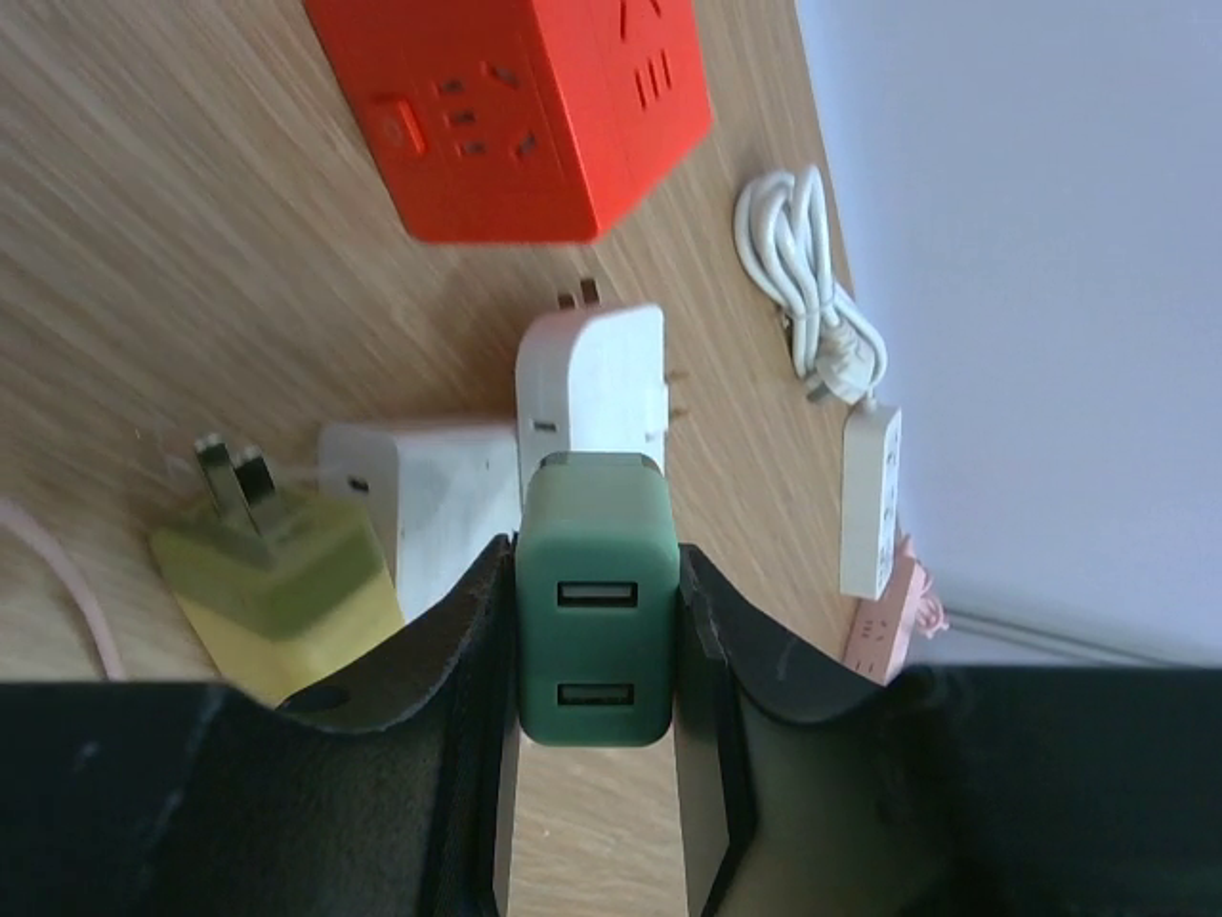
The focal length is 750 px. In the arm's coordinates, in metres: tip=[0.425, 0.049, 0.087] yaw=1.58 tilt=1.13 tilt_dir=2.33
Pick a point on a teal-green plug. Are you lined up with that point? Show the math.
Teal-green plug: at (596, 553)
Spot straight below the gripper: (433, 520)
Gap right in the image ≈ -0.028 m (measured in the arm's xy plane; from this camera angle, the point appears right of the landing spot)
Gap up in the image ≈ 0.011 m (measured in the arm's xy plane; from this camera angle, the point appears below the landing spot)
Image right, in the arm's axes = (cos(yaw), sin(yaw)) = (cos(1.58), sin(1.58)) = (-0.009, 1.000)
Image up, in the arm's axes = (-sin(yaw), cos(yaw)) = (-1.000, -0.009)
Move = gap right × image right + gap up × image up = -0.028 × (-0.009, 1.000) + 0.011 × (-1.000, -0.009) = (-0.011, -0.028) m
Goal = tip + move = (0.425, 0.049) + (-0.011, -0.028) = (0.414, 0.021) m
Length of the move = √((-0.011)² + (-0.028)²) = 0.030 m
Lined up (within 0.02 m)? 0.030 ≥ 0.02, so no
